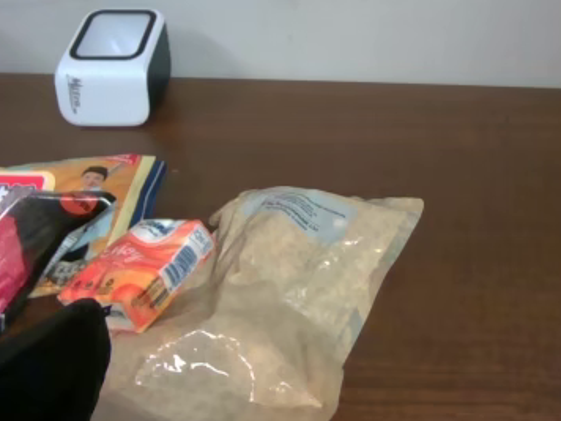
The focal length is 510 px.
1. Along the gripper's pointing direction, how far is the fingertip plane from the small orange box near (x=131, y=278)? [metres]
0.146
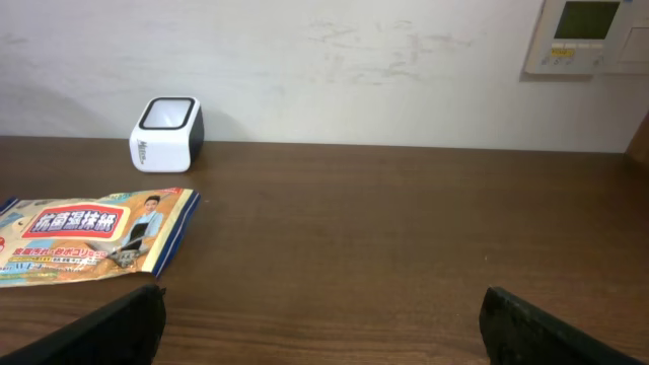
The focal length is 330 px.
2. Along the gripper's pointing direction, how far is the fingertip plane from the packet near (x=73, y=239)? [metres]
0.199
